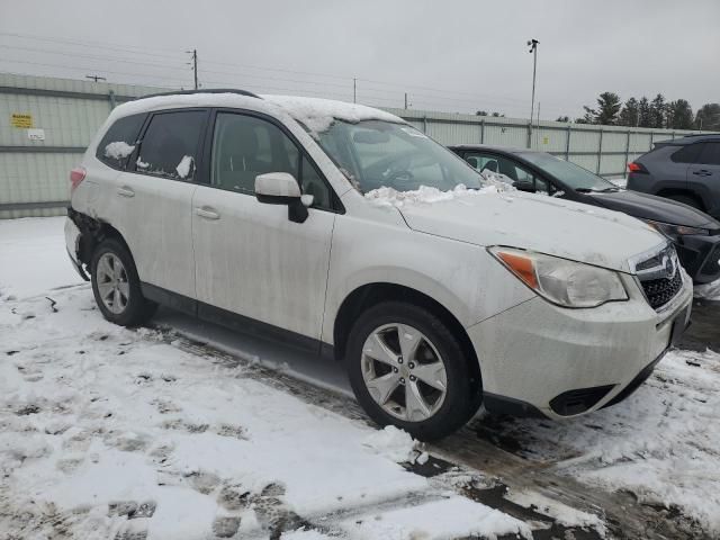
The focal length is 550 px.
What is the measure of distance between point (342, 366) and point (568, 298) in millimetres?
1917

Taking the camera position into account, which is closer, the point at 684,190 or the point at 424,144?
the point at 424,144

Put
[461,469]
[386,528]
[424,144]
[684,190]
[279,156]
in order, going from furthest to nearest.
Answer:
[684,190] > [424,144] > [279,156] > [461,469] > [386,528]

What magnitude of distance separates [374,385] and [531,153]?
14.9 ft

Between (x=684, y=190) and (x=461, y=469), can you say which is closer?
(x=461, y=469)

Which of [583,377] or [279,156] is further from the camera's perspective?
[279,156]

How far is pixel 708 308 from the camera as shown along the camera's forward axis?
5.61 meters

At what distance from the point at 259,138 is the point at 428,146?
127 cm

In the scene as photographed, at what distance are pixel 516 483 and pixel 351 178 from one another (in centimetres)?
183

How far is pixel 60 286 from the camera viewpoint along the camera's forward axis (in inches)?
232

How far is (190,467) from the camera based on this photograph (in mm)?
2676

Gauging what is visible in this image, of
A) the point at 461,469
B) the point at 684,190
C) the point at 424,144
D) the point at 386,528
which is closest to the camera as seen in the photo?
the point at 386,528

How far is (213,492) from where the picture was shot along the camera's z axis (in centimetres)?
249

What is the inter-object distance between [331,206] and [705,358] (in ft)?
10.5

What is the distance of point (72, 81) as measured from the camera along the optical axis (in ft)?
35.9

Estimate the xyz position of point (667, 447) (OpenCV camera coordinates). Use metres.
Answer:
(1.65, 0.95, 2.94)

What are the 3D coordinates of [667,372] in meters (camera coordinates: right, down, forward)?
(2.18, 0.73, 3.91)

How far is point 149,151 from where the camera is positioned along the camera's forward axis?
431 cm

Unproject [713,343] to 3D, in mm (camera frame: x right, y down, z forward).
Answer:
(2938, 612, 4570)

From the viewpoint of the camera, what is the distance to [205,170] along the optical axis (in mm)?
3832

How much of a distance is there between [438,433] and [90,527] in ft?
5.33

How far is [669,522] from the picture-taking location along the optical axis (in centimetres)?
237

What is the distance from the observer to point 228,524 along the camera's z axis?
2.29m
